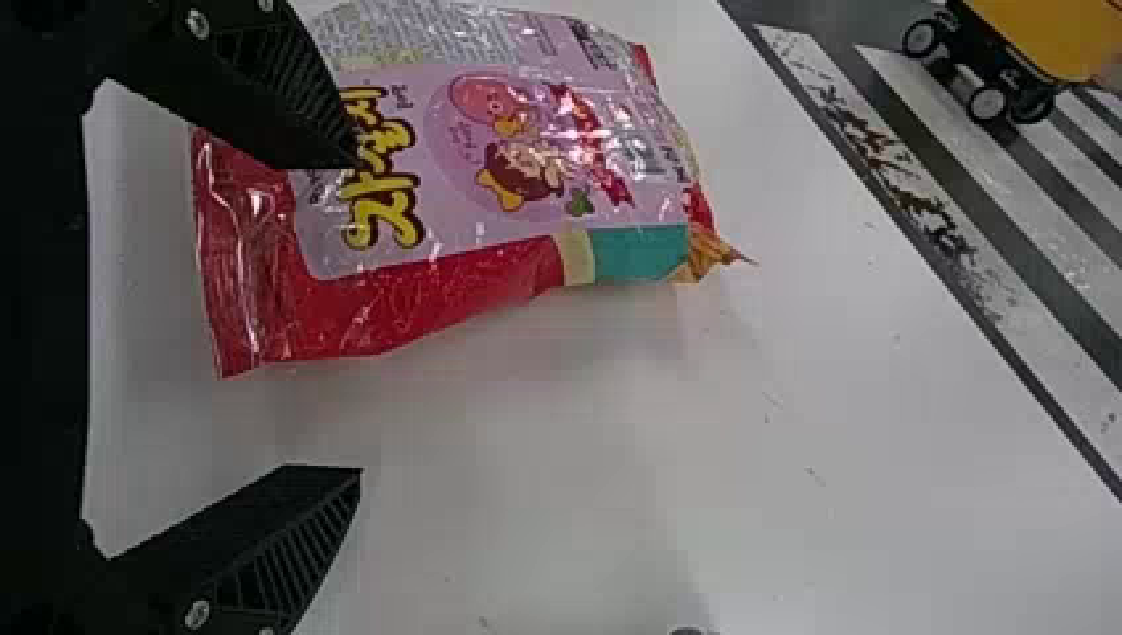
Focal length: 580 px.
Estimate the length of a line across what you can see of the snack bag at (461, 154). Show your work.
Actual size ≈ 20.3 cm
Opposite edges: (196, 216), (665, 107)
Apparent size = √((665 - 196)² + (216 - 107)²) = 481 px
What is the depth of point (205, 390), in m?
0.193
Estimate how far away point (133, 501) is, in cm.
16.8
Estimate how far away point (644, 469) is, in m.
0.236
